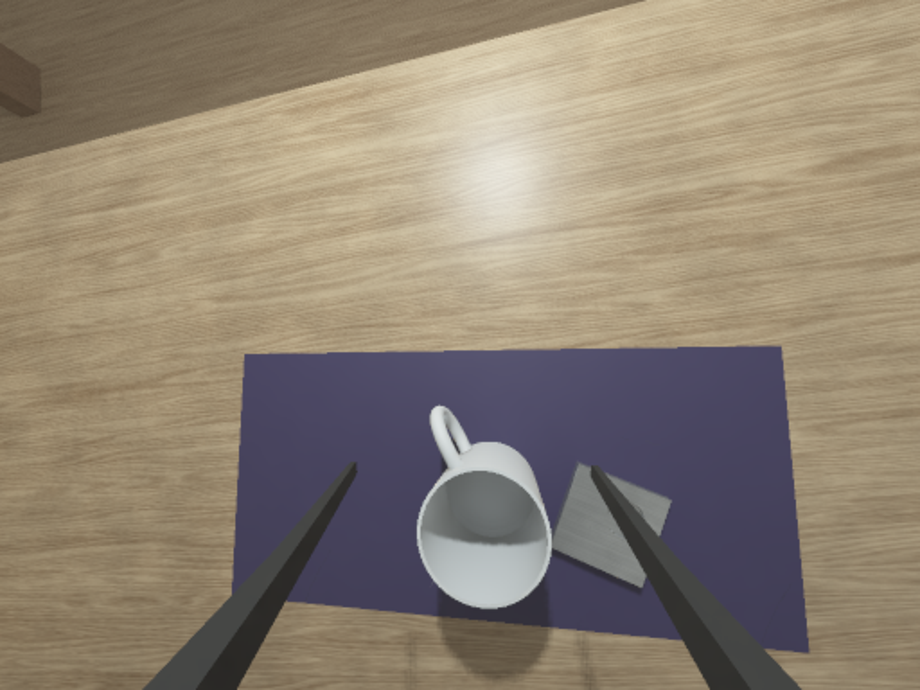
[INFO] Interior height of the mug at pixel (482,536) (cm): 8.1
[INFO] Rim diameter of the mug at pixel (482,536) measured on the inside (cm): 7.7
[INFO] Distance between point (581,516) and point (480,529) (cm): 8.3
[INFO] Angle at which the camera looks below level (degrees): 80
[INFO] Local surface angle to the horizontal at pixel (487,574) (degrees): 89
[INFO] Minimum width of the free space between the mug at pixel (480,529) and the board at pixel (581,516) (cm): 2.0
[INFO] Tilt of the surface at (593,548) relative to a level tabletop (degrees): 0
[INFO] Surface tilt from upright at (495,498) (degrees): 90
